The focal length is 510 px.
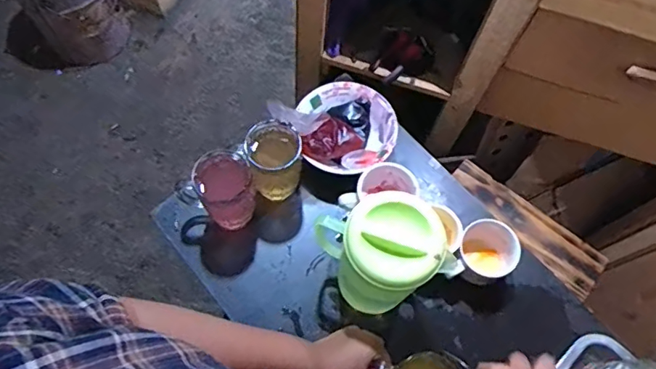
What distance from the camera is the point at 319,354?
0.598 metres

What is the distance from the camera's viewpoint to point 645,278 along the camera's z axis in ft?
3.332

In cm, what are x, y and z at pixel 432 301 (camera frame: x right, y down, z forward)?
(14.9, 16.7, 73.1)

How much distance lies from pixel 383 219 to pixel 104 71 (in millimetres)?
1519

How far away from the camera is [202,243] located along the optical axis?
747mm

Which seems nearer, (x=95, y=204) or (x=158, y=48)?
(x=95, y=204)

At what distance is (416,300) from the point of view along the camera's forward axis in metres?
0.727

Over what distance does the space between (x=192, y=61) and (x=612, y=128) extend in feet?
4.397

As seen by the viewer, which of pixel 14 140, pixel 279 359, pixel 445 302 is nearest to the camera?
pixel 279 359

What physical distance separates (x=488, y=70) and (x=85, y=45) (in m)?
1.415

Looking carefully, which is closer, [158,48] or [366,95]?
[366,95]

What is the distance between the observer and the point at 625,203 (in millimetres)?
1136

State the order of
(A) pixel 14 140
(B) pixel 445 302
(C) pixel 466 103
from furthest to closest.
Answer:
(A) pixel 14 140
(C) pixel 466 103
(B) pixel 445 302

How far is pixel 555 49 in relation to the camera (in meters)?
0.752

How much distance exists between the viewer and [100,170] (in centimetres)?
162.7

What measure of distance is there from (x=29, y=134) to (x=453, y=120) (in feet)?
4.674

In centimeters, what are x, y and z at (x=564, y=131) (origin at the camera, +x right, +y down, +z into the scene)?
(44.8, -10.0, 96.4)

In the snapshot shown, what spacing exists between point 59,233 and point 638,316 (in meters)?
1.494

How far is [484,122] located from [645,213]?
1.225 feet

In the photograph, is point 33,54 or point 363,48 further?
point 33,54

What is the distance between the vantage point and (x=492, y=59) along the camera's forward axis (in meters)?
0.786

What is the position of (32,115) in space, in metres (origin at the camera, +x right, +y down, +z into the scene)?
(-0.989, -0.232, 1.704)

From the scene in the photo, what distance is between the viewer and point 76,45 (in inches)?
66.82
